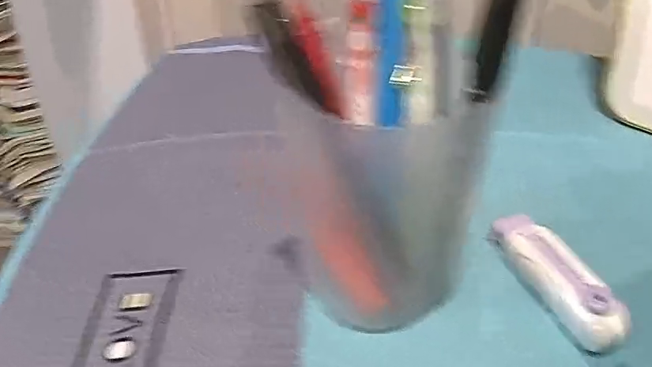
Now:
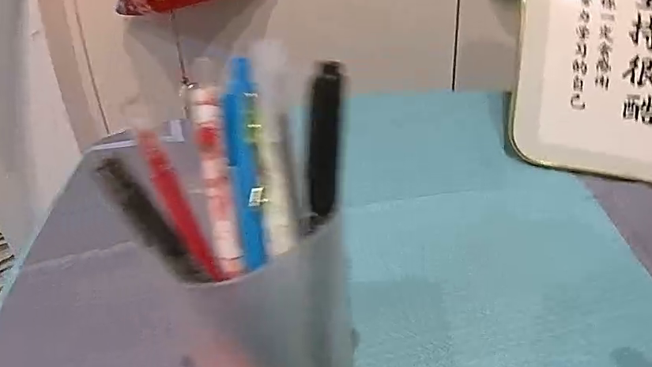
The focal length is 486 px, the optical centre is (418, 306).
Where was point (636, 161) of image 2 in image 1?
out of view
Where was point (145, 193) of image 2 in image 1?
[295, 43]
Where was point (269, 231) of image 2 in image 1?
[409, 109]
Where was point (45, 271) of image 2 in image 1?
[115, 156]
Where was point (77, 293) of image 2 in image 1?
[152, 177]
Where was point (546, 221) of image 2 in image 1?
[637, 175]
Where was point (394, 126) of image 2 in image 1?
hidden
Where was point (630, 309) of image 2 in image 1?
out of view
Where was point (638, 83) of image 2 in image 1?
out of view
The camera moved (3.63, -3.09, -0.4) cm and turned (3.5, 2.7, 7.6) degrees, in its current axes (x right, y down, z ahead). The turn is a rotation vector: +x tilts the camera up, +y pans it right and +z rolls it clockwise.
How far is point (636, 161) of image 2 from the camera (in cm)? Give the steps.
In image 1: out of view, so can't triangulate
Estimated depth ≈ 34.0 cm
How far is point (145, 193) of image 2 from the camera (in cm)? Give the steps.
In image 1: (295, 43)
Lens distortion: too large to triangulate
Estimated depth ≈ 13.8 cm
